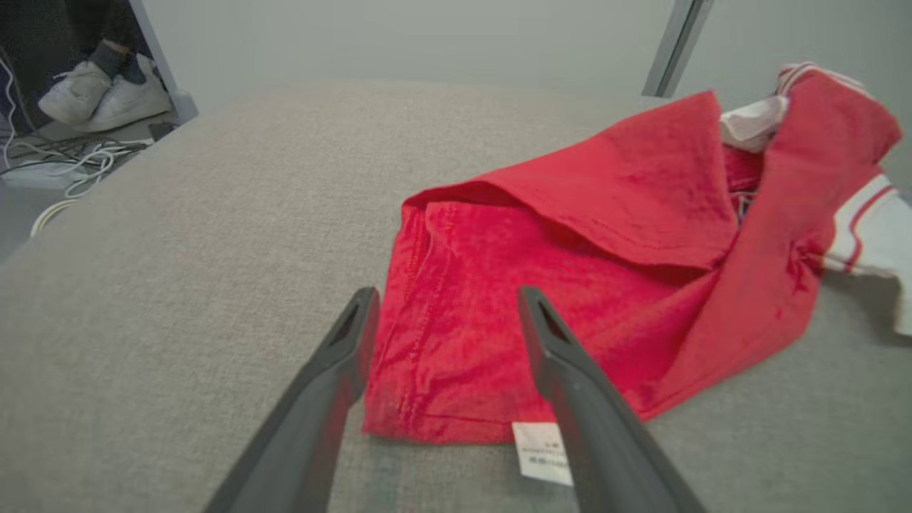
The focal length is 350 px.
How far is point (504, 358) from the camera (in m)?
0.151
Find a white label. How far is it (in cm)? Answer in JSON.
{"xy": [539, 442], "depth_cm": 12.8}
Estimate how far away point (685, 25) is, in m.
0.483
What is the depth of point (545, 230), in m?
0.186
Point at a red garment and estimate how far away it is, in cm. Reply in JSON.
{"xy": [600, 223], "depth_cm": 18.4}
